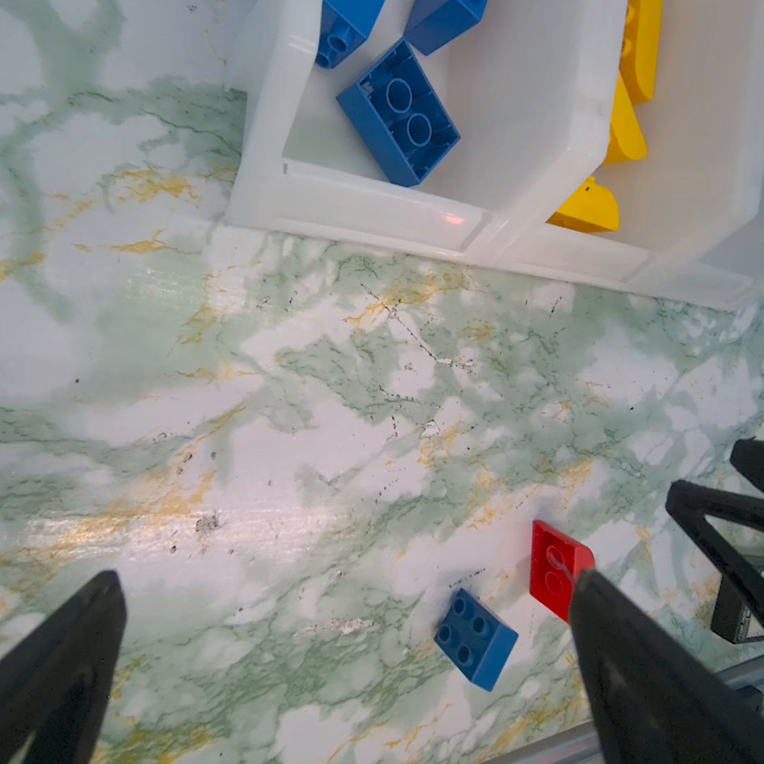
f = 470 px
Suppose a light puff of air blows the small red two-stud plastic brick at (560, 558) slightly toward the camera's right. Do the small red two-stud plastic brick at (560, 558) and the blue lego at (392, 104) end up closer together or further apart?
Further apart.
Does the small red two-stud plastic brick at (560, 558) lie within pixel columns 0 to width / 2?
No.
